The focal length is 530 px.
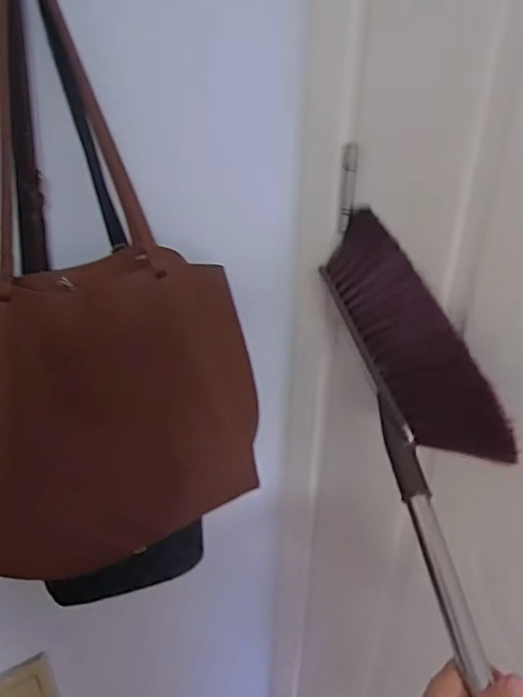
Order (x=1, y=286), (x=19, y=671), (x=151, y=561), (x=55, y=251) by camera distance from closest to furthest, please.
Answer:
(x=1, y=286), (x=55, y=251), (x=151, y=561), (x=19, y=671)

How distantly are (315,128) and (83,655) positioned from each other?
1.054 m

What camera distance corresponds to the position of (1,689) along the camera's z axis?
31.34 inches

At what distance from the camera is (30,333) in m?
0.504

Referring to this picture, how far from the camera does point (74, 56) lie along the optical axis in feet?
1.557

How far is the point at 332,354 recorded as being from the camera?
29.66 inches

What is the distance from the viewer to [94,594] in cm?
61.1

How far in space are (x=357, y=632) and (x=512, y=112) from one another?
84.1cm

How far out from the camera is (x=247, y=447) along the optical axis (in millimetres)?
604

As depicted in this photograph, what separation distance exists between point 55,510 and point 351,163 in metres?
0.502

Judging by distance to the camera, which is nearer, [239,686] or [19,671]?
[19,671]

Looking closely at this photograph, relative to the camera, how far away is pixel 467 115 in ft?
1.668

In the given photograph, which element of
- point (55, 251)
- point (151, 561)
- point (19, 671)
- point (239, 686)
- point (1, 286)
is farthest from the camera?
point (239, 686)

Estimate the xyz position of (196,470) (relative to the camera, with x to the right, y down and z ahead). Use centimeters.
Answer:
(-7.4, 13.4, 58.7)

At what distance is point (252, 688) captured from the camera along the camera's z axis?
4.359 ft

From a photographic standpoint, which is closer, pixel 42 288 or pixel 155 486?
pixel 42 288

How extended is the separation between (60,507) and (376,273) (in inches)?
16.53

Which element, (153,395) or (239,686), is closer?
(153,395)

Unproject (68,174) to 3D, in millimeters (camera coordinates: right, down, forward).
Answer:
(-204, -183, 536)

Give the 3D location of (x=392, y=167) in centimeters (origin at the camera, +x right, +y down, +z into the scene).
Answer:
(13.8, -19.6, 58.7)

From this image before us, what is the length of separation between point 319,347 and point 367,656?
1.841 ft

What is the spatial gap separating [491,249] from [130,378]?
1.240 ft

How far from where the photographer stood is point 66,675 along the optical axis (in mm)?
1032
